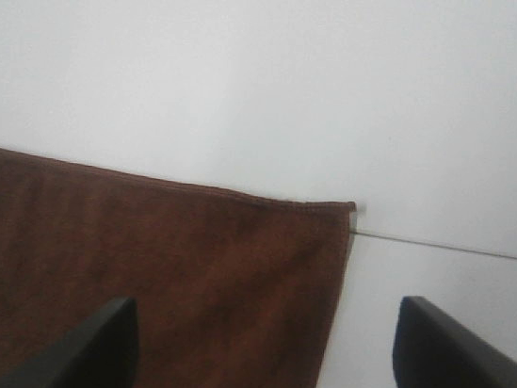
| estimated depth of the towel near [153, 273] (inches) | 9 |
| the towel near [153, 273] L-R distance from jaws (inches) | left: 2 |
